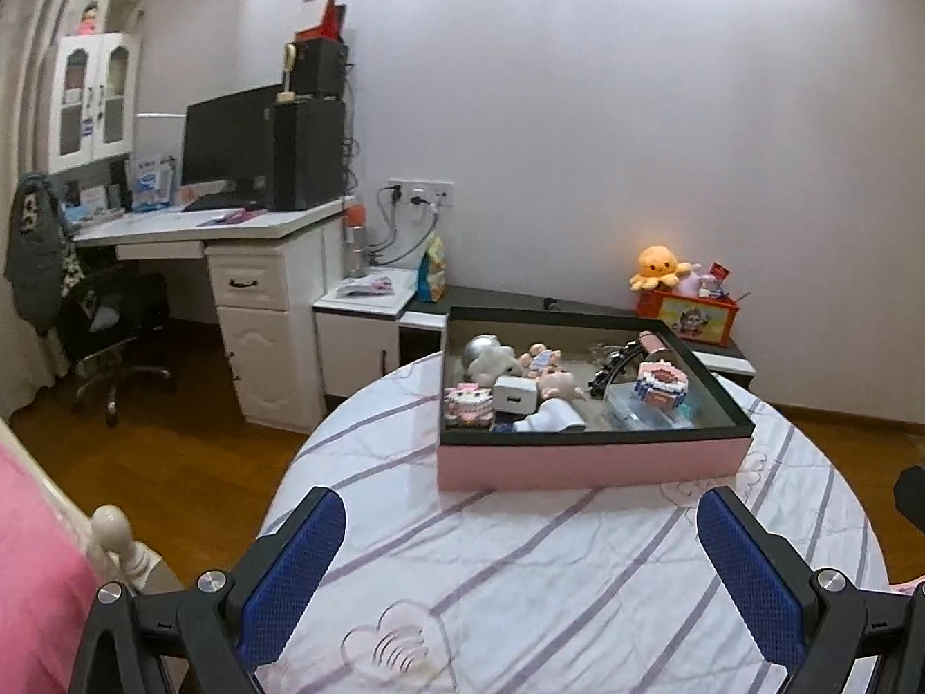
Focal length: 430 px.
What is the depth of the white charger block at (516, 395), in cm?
39.3
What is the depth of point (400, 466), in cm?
33.7
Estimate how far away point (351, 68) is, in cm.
118.8
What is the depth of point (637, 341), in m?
0.53
